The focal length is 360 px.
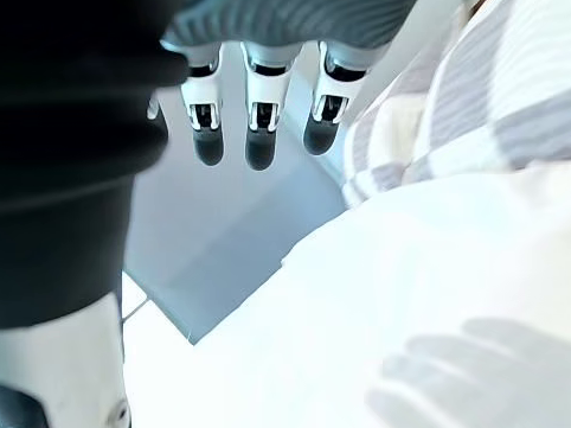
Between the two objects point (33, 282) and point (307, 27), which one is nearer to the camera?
point (33, 282)

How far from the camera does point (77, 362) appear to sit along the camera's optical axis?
6.4 centimetres

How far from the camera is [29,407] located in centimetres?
6.2

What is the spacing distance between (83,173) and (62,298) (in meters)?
0.023

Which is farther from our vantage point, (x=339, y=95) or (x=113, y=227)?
(x=339, y=95)

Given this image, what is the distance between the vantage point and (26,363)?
0.191 feet

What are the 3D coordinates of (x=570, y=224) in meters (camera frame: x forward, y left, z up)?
(0.144, -0.103, -0.005)

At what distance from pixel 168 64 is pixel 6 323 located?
0.051 meters

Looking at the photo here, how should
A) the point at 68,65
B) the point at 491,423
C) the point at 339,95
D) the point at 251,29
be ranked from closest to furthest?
the point at 68,65
the point at 251,29
the point at 491,423
the point at 339,95

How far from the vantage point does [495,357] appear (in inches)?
4.98

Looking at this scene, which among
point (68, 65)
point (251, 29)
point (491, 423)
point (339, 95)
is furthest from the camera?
point (339, 95)

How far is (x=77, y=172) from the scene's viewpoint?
50mm

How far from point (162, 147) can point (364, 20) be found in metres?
0.058

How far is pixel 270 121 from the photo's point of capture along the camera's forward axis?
18.6 cm

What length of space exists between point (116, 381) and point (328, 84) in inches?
5.47

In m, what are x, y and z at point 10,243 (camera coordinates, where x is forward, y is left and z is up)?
(0.049, 0.041, -0.004)

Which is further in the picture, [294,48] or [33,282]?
[294,48]

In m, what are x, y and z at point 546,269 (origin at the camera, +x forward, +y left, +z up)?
(0.138, -0.092, -0.020)

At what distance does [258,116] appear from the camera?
185 mm

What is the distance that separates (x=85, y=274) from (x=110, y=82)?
32 millimetres

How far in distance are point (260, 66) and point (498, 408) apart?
0.485ft

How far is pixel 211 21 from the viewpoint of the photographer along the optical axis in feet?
0.251

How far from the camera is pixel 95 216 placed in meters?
0.056
